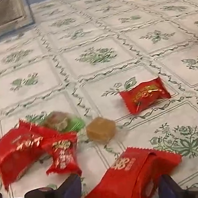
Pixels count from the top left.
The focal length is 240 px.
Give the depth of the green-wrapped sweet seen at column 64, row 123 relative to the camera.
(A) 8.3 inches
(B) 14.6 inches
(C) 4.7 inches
(A)
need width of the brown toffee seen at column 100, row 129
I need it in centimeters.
2.6 centimeters
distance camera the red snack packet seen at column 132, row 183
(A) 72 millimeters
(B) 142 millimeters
(B)
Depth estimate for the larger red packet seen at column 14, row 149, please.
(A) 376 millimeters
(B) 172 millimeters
(B)
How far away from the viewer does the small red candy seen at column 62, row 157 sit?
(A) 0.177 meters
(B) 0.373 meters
(A)
